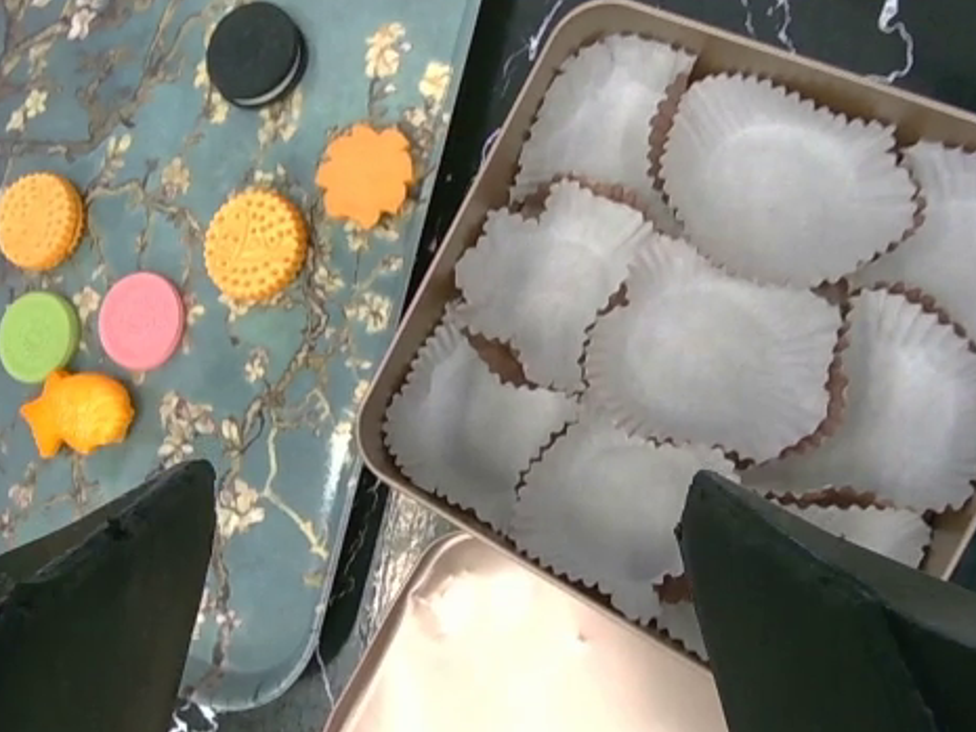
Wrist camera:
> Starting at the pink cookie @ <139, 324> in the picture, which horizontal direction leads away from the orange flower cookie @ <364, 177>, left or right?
left
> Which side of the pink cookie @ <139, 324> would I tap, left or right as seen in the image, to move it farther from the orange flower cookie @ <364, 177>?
right
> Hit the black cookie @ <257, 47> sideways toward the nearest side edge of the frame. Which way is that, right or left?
left
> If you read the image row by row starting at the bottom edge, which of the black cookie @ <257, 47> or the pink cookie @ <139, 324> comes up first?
the pink cookie
